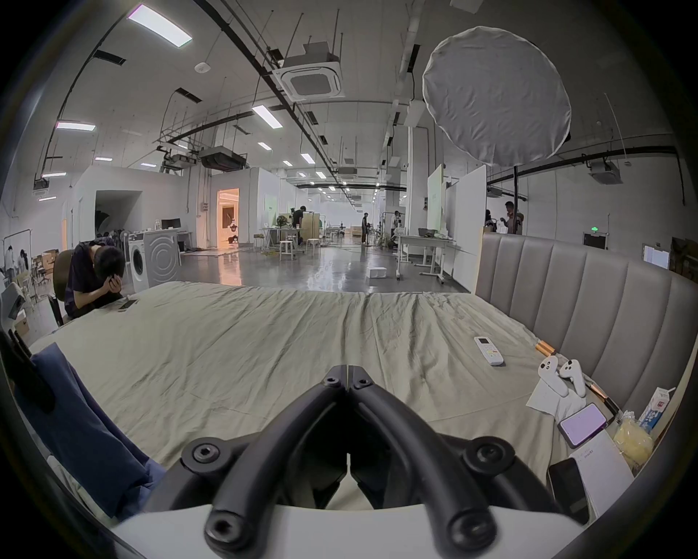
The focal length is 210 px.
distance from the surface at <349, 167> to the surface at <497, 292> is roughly 772 cm
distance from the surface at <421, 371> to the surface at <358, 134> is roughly 795 cm
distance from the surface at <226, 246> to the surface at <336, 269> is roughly 511 cm
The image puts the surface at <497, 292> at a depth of 79 cm.
